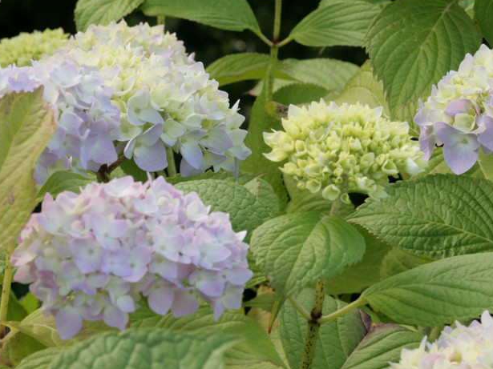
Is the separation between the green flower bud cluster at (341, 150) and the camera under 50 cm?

No

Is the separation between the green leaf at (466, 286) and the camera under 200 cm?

Yes

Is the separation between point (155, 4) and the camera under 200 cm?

Yes

